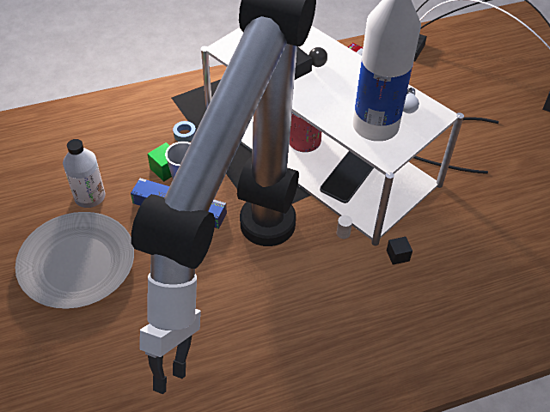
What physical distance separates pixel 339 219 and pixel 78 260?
0.514 metres

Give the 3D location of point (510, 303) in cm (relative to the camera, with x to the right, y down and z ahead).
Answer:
(44.3, 18.4, 134.9)

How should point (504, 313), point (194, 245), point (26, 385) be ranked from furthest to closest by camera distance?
point (504, 313) → point (26, 385) → point (194, 245)

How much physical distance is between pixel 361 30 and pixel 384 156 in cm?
166.0

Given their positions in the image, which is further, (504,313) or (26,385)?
(504,313)

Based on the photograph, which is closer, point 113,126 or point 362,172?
point 362,172

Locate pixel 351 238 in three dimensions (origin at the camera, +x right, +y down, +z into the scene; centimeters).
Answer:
(15.3, 6.5, 143.8)

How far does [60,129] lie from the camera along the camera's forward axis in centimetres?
161.5

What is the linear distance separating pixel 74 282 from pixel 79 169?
0.219 m

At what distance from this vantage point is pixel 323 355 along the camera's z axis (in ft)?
4.184

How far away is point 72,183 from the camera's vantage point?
1421mm

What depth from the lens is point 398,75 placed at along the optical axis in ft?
3.939

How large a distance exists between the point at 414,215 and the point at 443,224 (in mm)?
59

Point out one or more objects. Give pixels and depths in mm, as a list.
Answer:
- cube (399,250): 1378 mm
- cylinder (344,227): 1407 mm

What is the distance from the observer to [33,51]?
8.946ft

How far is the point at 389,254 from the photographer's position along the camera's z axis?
4.608 ft

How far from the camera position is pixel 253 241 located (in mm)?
1417

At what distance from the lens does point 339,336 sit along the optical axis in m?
1.299
